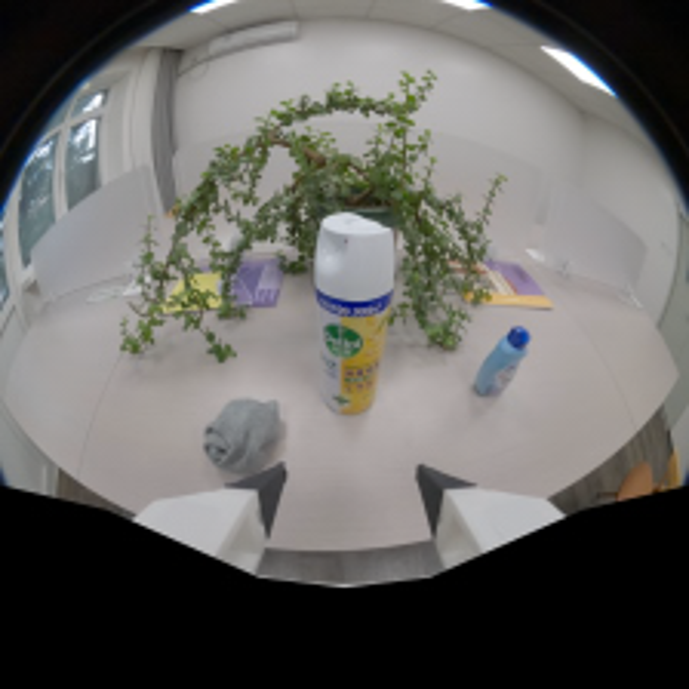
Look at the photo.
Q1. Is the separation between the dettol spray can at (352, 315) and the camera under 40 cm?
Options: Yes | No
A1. Yes

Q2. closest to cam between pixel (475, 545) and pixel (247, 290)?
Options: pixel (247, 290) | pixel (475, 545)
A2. pixel (475, 545)

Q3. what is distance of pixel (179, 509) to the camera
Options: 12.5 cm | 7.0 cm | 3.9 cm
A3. 7.0 cm

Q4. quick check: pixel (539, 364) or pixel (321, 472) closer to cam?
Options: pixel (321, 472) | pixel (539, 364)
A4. pixel (321, 472)

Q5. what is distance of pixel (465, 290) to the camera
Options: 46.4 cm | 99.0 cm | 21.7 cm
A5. 46.4 cm

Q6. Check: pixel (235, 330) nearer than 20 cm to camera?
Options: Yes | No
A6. No

